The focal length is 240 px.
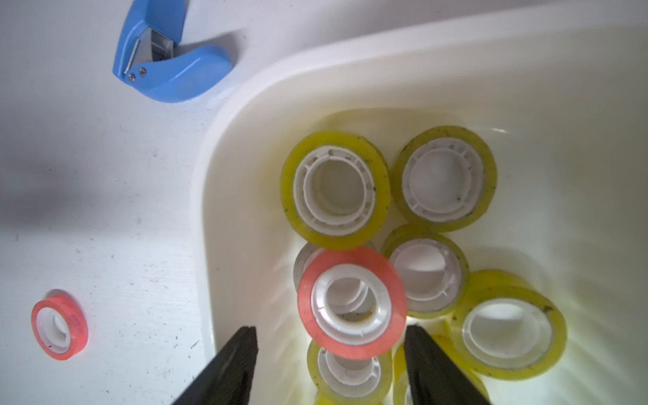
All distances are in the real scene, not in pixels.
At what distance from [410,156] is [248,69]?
0.348 feet

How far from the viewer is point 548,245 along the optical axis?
11.8 cm

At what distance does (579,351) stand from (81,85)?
0.34 m

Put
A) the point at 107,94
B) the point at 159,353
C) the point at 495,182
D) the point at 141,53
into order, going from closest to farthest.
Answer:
the point at 495,182
the point at 141,53
the point at 107,94
the point at 159,353

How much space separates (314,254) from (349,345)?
46 mm

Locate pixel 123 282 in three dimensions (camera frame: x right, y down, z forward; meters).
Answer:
(-0.156, 0.058, 0.187)

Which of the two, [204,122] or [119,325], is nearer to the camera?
[204,122]

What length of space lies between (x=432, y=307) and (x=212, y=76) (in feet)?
0.56

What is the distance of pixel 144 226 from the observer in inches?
6.92

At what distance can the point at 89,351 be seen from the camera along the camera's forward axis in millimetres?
207

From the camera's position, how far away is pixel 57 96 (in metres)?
0.18

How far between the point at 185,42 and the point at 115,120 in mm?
75

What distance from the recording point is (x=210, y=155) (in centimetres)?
8.1

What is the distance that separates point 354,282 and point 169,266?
137mm

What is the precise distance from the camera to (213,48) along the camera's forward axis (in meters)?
0.13

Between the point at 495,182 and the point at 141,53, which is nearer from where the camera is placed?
the point at 495,182

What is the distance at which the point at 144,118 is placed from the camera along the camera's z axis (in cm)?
16.4

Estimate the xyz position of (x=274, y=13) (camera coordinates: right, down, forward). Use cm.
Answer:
(-2.8, -10.0, 13.5)

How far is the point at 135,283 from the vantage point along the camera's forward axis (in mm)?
185

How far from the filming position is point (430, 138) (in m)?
0.11

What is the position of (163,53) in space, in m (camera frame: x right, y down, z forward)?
(-0.095, -0.082, 0.142)

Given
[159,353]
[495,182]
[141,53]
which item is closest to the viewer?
[495,182]
